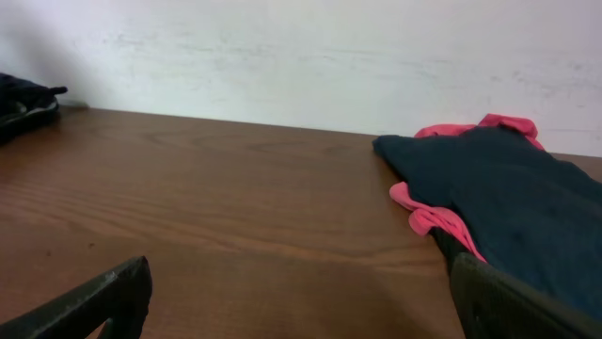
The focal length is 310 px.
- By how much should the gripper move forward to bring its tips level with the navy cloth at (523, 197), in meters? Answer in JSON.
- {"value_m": 0.244}
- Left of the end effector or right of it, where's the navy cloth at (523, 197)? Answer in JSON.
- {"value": "right"}
